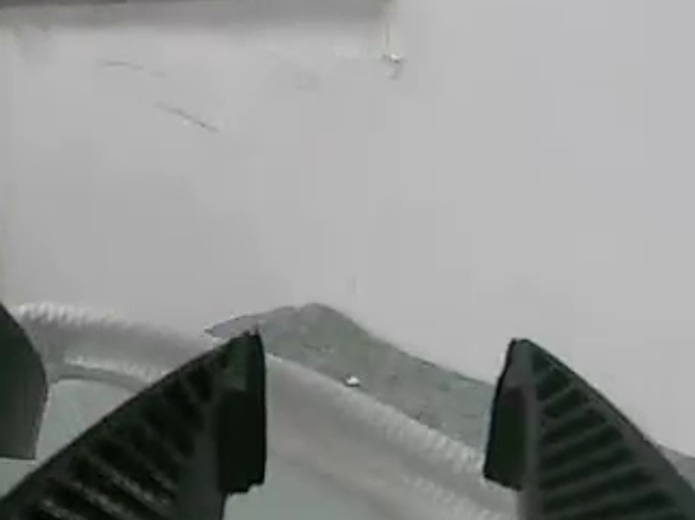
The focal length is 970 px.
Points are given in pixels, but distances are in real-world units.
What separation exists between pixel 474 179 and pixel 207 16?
27.9 centimetres

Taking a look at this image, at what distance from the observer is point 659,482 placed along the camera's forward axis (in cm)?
9.8

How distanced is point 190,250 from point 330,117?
9.65 inches

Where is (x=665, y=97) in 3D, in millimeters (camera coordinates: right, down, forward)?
(150, -77, 452)

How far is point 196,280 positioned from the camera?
845 millimetres

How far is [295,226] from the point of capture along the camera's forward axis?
712 mm

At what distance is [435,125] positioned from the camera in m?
0.573

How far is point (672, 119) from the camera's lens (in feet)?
1.484

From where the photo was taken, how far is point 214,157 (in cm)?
77.1

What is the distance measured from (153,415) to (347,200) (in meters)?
0.549

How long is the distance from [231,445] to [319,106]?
1.804 feet

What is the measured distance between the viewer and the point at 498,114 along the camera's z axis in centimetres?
53.3

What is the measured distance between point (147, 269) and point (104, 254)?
83mm

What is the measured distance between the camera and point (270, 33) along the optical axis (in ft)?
2.201

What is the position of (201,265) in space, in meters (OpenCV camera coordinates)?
(-0.125, 0.004, 0.832)

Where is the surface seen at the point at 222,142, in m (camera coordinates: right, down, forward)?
(-0.098, -0.092, 0.756)

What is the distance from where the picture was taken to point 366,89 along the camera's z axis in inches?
24.09
